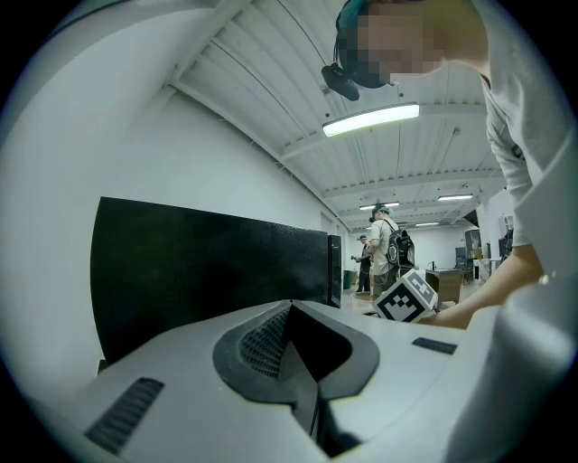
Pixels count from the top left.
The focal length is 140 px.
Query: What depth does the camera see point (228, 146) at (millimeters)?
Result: Depth: 1548 millimeters.
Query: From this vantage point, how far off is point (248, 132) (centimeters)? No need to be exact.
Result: Estimated at 165 centimeters.
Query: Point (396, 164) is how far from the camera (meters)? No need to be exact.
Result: Roughly 2.28 meters.
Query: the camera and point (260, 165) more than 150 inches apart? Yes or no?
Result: no
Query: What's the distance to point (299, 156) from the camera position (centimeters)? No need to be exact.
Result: Maybe 245 centimeters.
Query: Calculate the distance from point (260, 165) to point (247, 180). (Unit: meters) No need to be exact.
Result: Around 0.43 meters.
